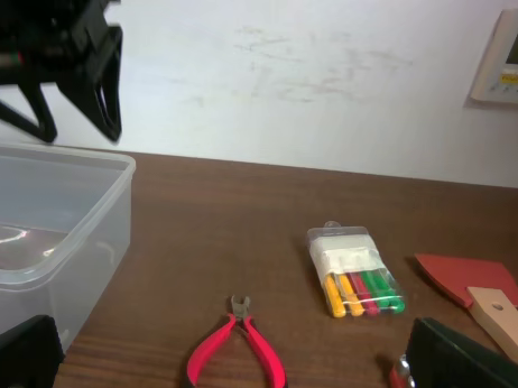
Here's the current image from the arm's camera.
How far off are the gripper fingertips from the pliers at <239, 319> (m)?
0.227 m.
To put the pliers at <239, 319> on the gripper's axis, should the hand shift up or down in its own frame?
Down.
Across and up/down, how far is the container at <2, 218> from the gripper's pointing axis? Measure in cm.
Left 25.7 cm / down 11.5 cm.
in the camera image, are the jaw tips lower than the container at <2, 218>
Yes.
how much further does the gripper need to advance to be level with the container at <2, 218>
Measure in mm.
287 mm.
